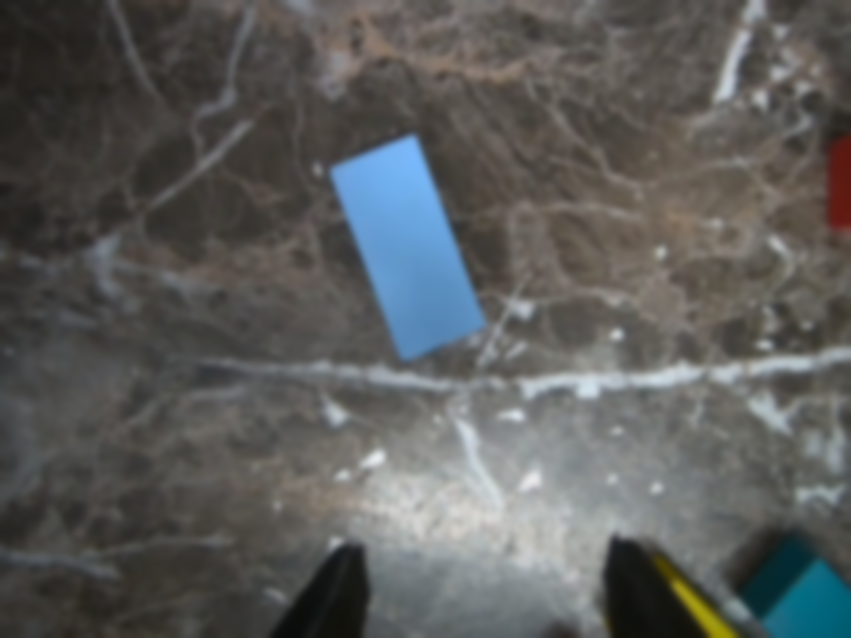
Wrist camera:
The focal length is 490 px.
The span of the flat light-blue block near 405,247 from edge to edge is 0.029m.
